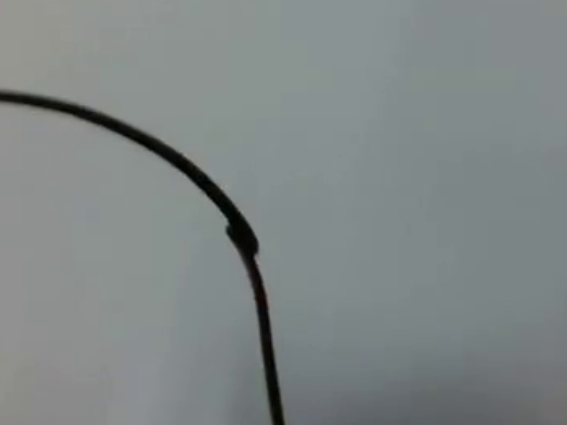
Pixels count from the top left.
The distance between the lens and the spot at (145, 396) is 6.6 inches.
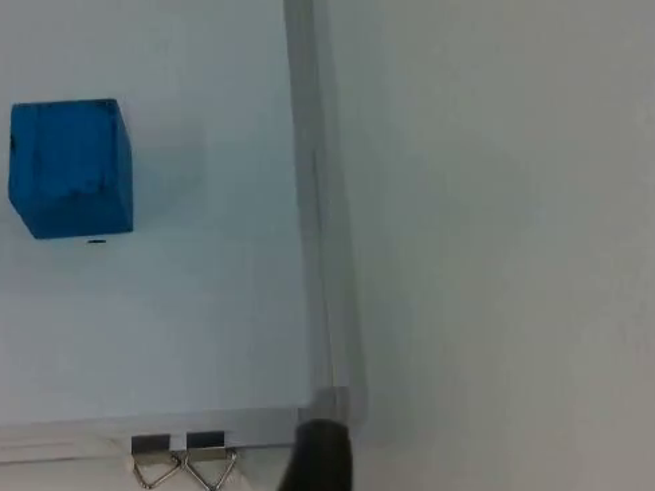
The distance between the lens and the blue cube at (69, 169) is 14.1 inches.
